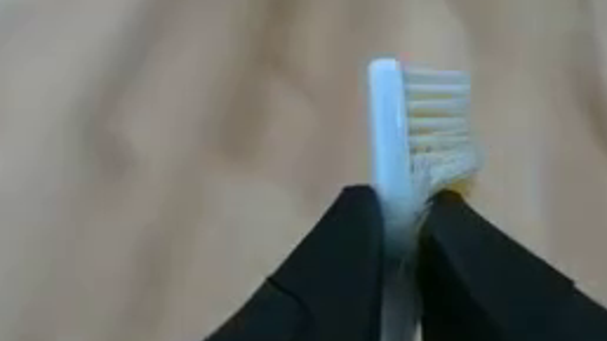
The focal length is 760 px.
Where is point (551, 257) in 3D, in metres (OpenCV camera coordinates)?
(0.126, 0.043, 0.388)

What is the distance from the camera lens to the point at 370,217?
96 mm

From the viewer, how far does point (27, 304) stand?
359mm

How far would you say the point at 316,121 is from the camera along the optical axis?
447 millimetres

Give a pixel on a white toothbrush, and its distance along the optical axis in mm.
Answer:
[391, 137], 111 mm

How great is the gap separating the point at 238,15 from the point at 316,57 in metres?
0.07

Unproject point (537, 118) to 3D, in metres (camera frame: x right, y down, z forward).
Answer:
(0.142, -0.032, 0.457)

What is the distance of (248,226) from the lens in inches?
15.49

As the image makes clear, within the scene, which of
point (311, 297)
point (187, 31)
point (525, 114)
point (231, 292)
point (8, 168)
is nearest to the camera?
point (311, 297)

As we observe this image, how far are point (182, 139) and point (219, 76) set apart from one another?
0.06 meters

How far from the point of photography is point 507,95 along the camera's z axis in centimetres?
46.9

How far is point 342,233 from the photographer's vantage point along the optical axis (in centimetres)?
9.1

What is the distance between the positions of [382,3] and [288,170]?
0.567ft

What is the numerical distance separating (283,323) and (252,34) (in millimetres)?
445

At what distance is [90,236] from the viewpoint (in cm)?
38.6

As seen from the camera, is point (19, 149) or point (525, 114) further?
point (525, 114)

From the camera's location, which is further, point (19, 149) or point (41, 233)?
point (19, 149)

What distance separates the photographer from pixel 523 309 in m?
0.07
